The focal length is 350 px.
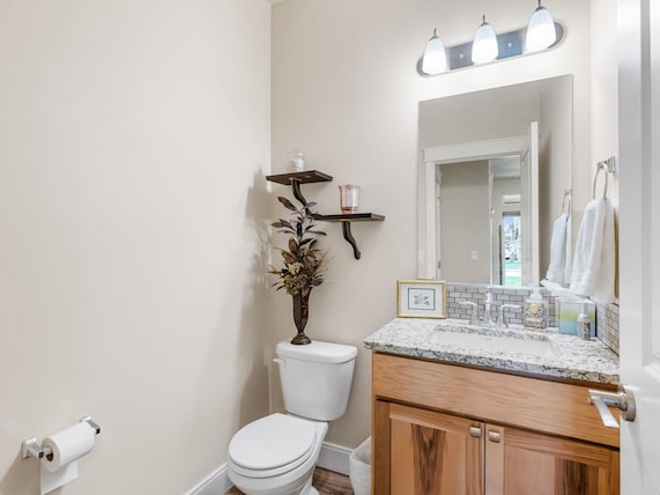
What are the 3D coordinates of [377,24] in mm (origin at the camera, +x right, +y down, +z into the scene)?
(259, -1218, 1907)

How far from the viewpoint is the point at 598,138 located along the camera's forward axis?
4.62 ft

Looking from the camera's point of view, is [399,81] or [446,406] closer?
[446,406]

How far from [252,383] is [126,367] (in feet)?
2.77

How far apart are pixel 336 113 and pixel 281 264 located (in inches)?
37.6

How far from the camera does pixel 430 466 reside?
129cm

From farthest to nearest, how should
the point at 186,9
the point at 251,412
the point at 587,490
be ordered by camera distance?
the point at 251,412 > the point at 186,9 > the point at 587,490

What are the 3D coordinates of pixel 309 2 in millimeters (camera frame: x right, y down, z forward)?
(-125, -1468, 2087)

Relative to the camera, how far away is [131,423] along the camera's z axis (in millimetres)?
1365

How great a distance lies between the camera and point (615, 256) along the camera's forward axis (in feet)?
4.09

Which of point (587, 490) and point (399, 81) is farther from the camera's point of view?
point (399, 81)

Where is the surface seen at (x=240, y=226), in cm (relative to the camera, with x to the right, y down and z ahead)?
(-50, -12, 195)

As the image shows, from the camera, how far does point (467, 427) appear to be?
1227mm

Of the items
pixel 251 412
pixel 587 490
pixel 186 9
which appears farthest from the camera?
pixel 251 412

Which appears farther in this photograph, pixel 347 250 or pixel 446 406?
pixel 347 250

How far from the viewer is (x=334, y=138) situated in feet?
6.60

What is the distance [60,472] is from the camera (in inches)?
43.8

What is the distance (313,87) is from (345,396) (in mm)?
1763

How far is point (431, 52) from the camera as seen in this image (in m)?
1.72

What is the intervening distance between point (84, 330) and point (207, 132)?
1036 mm

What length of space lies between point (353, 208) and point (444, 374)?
0.95 meters

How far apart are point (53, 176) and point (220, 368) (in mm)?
1145

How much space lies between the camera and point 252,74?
6.72 feet
